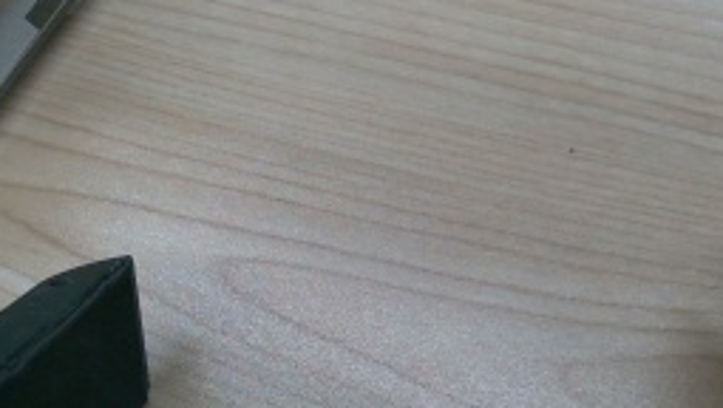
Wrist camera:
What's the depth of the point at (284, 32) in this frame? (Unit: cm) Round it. roughly 13 centimeters
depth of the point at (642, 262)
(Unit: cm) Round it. roughly 10 centimeters
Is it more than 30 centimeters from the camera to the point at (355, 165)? no
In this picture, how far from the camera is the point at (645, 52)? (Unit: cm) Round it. roughly 12 centimeters
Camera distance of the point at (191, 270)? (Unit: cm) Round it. roughly 11 centimeters
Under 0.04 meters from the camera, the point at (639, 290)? no
